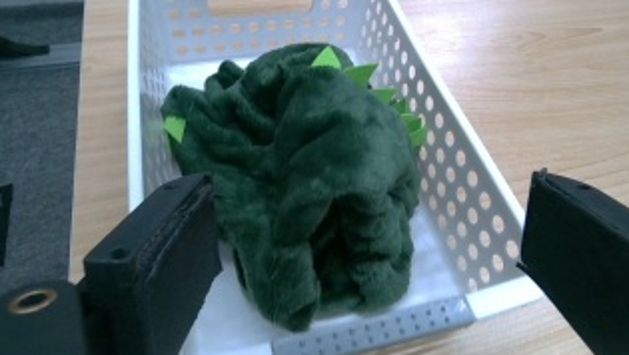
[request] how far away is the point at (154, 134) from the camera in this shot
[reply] 0.24 meters.
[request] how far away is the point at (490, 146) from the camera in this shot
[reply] 0.33 meters.
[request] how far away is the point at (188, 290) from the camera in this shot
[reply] 0.08 meters.
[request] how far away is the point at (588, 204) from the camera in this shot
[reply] 0.08 meters.
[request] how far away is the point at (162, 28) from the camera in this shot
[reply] 0.32 meters.
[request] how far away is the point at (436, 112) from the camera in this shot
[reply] 0.25 meters.
